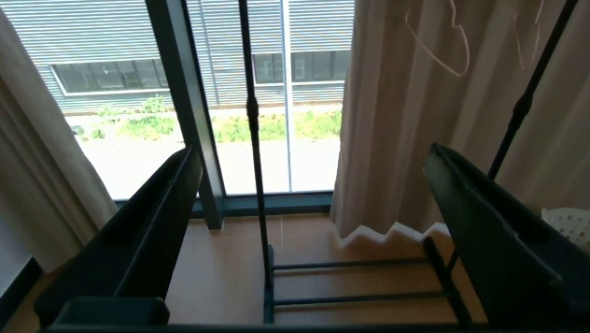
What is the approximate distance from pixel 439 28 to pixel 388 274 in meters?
0.954

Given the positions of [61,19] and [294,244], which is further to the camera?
[294,244]

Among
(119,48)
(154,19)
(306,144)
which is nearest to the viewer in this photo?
(154,19)

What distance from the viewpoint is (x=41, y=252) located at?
127.8 cm

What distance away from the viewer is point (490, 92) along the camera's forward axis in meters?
1.055

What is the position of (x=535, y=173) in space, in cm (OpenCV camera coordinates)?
(96.9, 2.8, 122.6)

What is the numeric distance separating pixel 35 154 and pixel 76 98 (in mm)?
304

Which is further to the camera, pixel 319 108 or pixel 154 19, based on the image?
pixel 319 108

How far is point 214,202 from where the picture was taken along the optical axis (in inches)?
56.60

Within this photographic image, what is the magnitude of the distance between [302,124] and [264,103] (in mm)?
202

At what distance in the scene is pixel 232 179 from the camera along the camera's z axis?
155.3 centimetres

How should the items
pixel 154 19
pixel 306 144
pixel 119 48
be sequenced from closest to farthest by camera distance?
pixel 154 19
pixel 119 48
pixel 306 144

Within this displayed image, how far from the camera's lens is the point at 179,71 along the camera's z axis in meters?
1.000

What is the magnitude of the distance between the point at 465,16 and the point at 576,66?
0.446 metres

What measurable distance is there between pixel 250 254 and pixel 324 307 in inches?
17.15

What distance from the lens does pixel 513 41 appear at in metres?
0.946

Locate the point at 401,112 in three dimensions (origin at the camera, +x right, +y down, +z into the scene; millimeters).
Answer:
(374, -190, 1072)

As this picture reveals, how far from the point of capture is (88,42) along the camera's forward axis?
1.118 meters

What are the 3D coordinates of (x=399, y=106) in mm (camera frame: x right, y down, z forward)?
(358, -209, 1055)

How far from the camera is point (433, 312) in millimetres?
1151

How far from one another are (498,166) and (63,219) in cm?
168.2

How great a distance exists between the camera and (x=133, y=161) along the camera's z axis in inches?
57.98

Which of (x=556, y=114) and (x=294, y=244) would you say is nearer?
(x=556, y=114)
